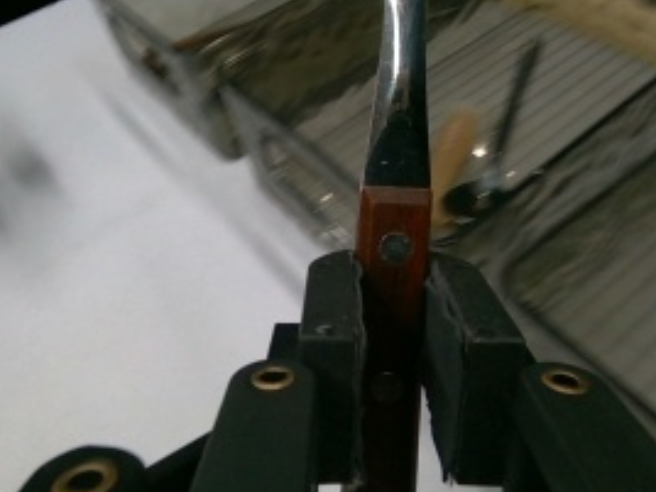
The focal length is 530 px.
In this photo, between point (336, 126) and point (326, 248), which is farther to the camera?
point (336, 126)

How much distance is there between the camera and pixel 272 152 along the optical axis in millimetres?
263

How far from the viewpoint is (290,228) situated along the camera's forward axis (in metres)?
0.291

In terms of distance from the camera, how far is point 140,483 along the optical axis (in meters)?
0.056

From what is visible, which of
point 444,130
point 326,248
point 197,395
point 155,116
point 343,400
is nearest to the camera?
point 343,400

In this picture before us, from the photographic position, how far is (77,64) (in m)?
0.430

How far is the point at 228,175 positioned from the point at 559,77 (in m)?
0.216

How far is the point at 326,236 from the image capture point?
0.865 feet

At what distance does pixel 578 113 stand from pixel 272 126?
0.191 m

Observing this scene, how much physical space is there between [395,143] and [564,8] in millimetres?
356

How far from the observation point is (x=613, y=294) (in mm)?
240

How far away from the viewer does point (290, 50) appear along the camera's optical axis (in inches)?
11.79

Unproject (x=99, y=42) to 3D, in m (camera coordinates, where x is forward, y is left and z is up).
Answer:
(0.447, 0.191, 0.169)

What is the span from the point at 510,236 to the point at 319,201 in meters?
0.088

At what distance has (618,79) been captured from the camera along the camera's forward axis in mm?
327

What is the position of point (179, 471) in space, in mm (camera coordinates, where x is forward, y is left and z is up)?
(63, 18, -27)

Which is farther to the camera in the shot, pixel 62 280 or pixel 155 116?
pixel 155 116

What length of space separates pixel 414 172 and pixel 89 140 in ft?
1.111

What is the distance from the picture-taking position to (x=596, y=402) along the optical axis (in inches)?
2.44

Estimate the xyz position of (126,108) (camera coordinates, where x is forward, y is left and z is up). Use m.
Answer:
(0.383, 0.144, 0.098)

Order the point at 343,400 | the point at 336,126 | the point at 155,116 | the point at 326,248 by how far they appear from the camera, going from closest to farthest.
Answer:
the point at 343,400 → the point at 326,248 → the point at 336,126 → the point at 155,116

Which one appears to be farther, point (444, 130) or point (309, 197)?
point (444, 130)

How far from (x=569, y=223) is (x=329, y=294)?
207 millimetres
